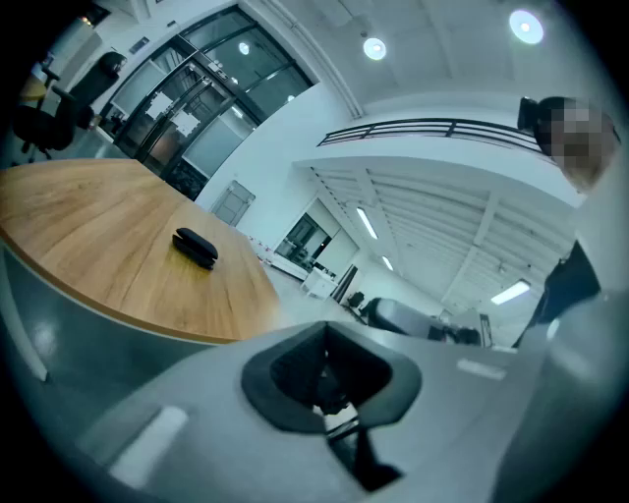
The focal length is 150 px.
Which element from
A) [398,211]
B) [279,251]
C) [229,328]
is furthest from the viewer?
[279,251]

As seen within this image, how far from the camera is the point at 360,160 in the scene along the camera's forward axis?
1.809m

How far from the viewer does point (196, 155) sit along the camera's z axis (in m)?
2.192

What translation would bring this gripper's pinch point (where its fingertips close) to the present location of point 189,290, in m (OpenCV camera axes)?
(-0.309, 0.040, 0.156)

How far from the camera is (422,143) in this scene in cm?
123.1

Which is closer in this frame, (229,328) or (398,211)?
(229,328)

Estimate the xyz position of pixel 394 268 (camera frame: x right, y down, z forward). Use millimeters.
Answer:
(2483, 659, 4729)

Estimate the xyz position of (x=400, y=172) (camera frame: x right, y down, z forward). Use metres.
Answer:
(1.037, -1.014, 1.690)

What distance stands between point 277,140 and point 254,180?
0.996m

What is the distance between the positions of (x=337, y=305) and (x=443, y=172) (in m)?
4.711

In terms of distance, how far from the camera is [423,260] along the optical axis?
3.070 metres

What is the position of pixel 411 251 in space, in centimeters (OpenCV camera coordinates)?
(211.9, 6.3, 319.7)

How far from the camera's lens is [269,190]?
3.087 meters

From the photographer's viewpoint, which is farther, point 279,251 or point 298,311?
point 279,251

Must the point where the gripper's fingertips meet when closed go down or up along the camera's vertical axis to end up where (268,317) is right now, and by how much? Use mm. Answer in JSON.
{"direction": "down", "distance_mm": 159}

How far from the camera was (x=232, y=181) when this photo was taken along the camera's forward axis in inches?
101.90

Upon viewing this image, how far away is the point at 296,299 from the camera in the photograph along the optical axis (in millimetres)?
3366

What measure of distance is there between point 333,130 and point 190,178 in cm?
341.5

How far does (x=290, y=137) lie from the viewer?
2.777 meters

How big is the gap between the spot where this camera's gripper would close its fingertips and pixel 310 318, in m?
3.205

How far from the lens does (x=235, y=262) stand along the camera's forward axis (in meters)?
0.572

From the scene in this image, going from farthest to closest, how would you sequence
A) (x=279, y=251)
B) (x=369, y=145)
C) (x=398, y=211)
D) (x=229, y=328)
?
(x=279, y=251) > (x=398, y=211) > (x=369, y=145) > (x=229, y=328)

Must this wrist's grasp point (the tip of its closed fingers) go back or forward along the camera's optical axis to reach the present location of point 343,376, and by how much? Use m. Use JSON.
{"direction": "back", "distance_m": 0.025}

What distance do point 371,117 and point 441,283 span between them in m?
4.292

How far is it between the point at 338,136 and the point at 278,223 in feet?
8.027

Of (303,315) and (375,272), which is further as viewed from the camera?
(375,272)

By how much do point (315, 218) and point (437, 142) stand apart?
3.646 m
